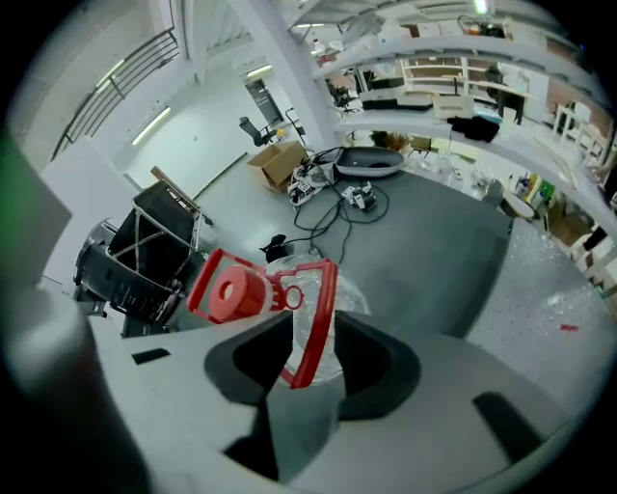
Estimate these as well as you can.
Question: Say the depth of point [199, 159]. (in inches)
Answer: 120.5 inches.

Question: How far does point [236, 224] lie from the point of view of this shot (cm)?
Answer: Point [236, 224] sits about 134.0 centimeters away.

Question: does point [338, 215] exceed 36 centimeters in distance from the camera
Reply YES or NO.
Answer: YES

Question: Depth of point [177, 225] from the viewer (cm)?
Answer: Maybe 100.4 centimeters.

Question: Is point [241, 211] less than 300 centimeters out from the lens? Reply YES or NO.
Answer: YES

